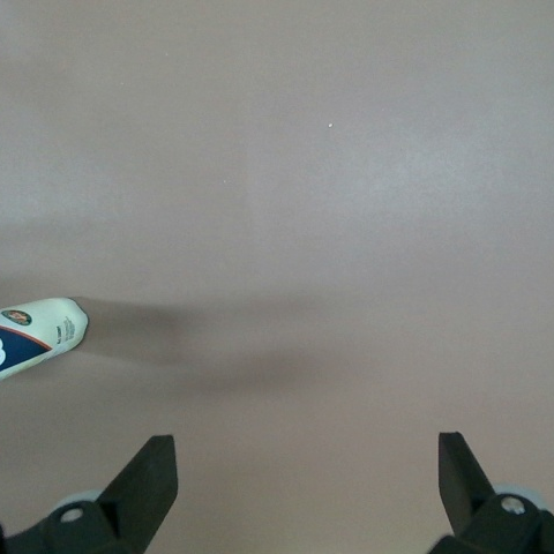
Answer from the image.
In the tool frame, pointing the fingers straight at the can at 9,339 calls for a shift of 32.1 cm left and 3.6 cm down.
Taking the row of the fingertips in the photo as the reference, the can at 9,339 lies above it.
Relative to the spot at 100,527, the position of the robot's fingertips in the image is higher.
